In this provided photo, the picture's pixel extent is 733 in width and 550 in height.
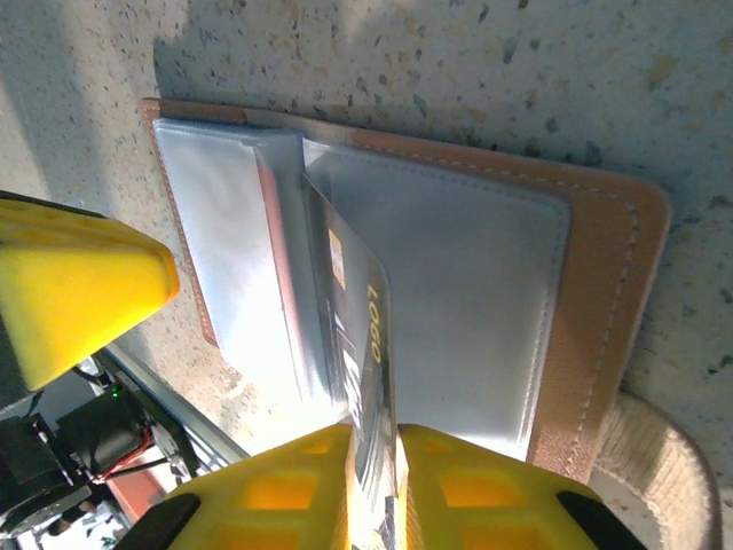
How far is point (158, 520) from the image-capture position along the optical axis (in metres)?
0.057

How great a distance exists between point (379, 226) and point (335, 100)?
31 millimetres

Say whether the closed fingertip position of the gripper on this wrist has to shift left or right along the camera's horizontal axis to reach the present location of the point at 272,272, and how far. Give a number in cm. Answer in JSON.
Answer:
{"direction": "left", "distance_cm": 2.8}

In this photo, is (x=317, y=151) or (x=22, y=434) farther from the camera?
(x=22, y=434)

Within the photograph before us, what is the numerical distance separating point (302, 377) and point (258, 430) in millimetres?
119

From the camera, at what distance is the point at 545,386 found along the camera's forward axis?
8.1 cm

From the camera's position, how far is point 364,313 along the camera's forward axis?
9.7 centimetres

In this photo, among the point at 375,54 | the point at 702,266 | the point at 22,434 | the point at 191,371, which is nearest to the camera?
the point at 702,266

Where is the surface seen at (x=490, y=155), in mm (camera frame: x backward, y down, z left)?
(-74, -21, -20)

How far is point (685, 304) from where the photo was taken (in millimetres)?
69

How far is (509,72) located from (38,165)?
36.2 cm

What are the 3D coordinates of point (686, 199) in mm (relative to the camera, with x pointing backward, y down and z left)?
(-63, -11, -45)

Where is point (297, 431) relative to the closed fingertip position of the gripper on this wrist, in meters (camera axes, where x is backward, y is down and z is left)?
(-0.107, 0.033, 0.033)

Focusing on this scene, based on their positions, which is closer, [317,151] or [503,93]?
[503,93]

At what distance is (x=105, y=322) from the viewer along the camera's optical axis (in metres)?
0.112

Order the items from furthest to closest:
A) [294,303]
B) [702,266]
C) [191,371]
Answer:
[191,371] → [294,303] → [702,266]

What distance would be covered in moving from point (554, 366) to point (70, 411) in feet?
1.648

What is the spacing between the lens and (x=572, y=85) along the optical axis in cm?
6.6

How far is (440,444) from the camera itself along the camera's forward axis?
7.9 centimetres

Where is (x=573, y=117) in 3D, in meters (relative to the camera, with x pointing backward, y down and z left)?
(-0.068, -0.025, -0.031)

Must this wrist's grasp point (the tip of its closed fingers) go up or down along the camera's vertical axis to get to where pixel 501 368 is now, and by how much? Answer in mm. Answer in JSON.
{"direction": "up", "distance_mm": 18}

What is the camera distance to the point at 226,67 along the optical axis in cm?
12.0

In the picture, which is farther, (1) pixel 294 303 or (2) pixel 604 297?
(1) pixel 294 303

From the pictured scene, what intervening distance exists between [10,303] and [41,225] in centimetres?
3.2

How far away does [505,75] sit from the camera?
7.2cm

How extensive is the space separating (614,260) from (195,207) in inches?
4.62

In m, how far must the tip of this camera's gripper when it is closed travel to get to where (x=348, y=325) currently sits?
0.030
